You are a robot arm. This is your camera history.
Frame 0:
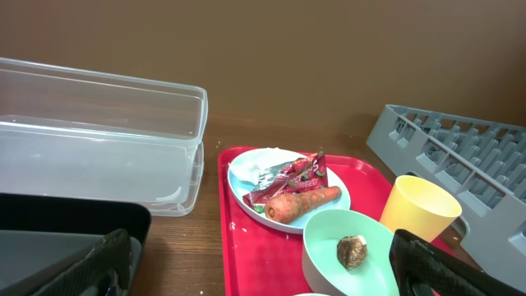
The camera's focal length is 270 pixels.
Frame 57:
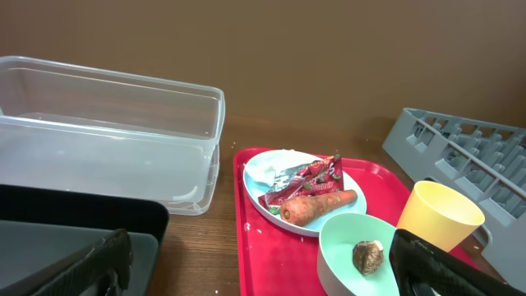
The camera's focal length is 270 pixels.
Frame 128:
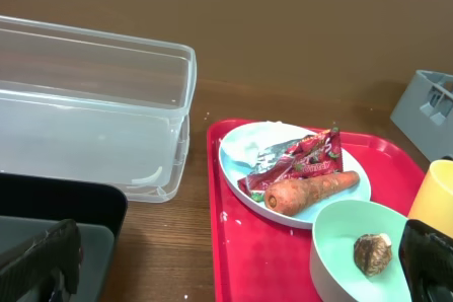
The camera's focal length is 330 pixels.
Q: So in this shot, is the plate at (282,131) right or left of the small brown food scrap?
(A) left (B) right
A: A
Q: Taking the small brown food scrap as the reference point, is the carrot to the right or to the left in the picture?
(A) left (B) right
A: A
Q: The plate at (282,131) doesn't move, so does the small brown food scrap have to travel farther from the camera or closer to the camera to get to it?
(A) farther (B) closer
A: A
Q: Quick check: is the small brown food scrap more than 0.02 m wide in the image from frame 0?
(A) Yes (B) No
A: A
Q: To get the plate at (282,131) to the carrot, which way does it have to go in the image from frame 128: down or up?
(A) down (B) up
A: A
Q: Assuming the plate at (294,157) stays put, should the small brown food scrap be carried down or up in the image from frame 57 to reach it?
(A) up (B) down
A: A
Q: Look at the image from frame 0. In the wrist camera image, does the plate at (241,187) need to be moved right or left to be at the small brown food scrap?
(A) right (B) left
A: A
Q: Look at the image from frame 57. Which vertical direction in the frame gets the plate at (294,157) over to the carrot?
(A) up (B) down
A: B
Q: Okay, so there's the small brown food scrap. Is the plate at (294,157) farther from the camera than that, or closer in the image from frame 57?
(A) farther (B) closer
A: A
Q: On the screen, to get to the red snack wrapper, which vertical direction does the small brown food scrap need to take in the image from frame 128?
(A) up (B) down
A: A
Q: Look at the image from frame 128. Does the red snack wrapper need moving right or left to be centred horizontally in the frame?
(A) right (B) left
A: B
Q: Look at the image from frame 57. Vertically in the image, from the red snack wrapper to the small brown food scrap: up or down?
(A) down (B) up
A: A
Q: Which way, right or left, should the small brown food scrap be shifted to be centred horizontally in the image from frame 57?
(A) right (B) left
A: B
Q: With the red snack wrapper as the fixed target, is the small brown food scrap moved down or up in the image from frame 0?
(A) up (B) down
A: A
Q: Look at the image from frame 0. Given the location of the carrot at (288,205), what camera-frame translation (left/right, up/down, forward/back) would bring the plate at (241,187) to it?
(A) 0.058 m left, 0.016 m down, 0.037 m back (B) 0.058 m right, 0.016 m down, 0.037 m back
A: B
